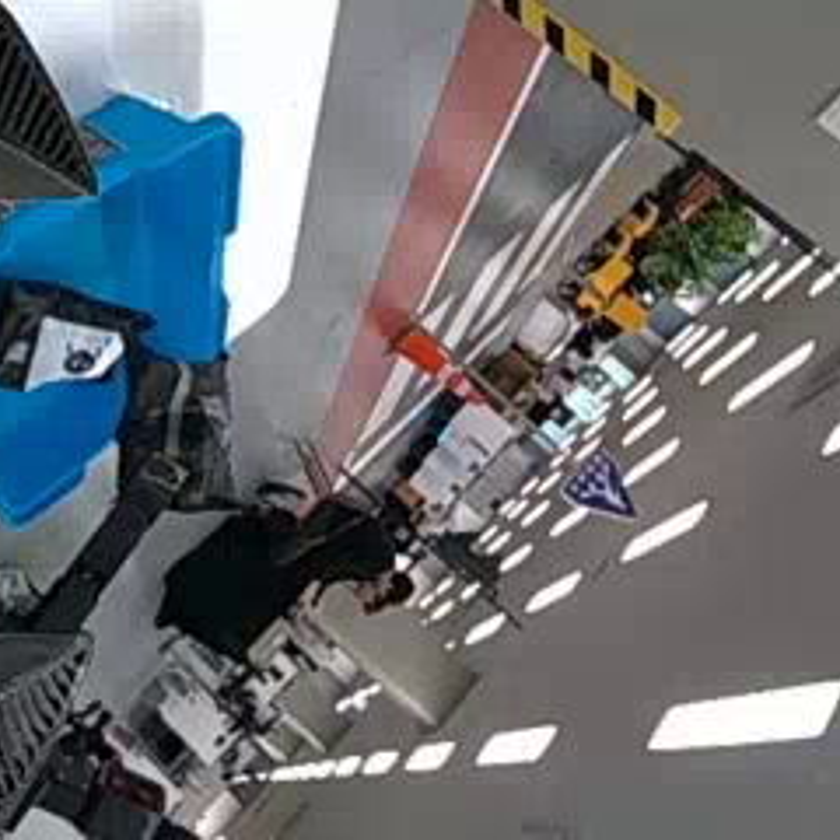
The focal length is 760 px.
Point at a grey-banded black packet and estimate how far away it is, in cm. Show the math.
Location: (43, 337)
Edge pixels: (36, 386), (53, 286)
Size in pixels = √((53 − 36)² + (386 − 286)²) = 101 px
Actual size ≈ 6.9 cm
Depth = focal length × actual size ÷ size in pixels = 760 × 6.9 ÷ 101 = 51.9 cm
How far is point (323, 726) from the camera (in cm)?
874.1
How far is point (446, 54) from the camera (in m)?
2.711
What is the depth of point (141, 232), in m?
0.573
